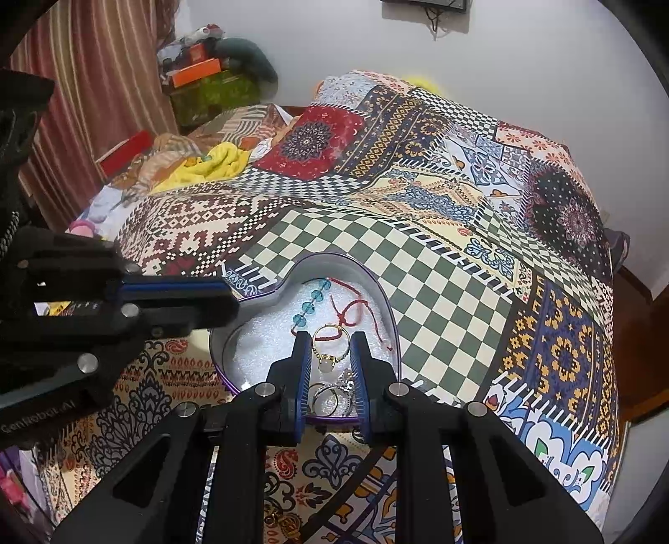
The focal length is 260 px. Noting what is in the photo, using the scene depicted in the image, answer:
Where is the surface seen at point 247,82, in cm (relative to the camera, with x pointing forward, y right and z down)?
(122.4, -49.0, -121.0)

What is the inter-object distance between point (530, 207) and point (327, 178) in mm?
385

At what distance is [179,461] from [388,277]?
0.552ft

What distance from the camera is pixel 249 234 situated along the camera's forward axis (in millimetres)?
221

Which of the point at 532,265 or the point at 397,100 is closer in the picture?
the point at 532,265

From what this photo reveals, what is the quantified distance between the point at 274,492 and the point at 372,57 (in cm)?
151.5

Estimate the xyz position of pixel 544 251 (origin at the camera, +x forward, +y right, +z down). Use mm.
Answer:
(259, 300, -35)

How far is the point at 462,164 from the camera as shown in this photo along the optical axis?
1.264 feet

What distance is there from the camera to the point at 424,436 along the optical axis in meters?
0.056

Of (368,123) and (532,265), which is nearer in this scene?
(532,265)

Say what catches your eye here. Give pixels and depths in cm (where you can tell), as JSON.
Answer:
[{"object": "heart-shaped tin", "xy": [307, 268], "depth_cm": 15.7}, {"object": "quilt", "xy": [439, 293], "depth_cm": 17.5}, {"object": "red cord", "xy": [351, 314]}, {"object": "blue bead strand", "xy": [312, 301]}, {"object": "gold ring", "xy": [331, 335]}]

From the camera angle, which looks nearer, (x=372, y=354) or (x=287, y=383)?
(x=287, y=383)

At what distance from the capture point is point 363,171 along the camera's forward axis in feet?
1.379

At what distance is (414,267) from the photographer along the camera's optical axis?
0.187 m

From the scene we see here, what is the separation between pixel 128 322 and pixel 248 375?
6.9cm

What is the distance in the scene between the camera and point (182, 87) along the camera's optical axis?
1017 mm

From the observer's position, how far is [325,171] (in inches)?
17.25

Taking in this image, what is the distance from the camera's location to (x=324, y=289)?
15.9 cm
